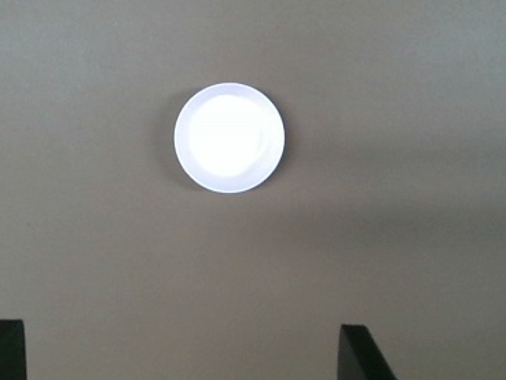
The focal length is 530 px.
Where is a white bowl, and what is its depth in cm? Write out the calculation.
Position in the image: (228, 138)
Endpoints: (173, 138), (285, 138)
Size in the image = 285 - 173 = 112 px
Physical size ≈ 12.5 cm
Distance from the camera = focal length · physical size / size in the image = 530 · 12.5 / 112 = 59.2 cm
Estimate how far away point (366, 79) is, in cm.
61.3
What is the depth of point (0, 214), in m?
0.627
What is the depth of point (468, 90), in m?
0.614
